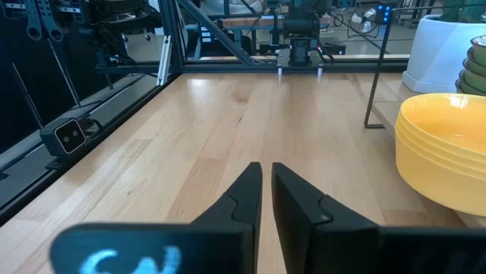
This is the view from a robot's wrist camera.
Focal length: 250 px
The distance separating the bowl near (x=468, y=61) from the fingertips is 34 centimeters.
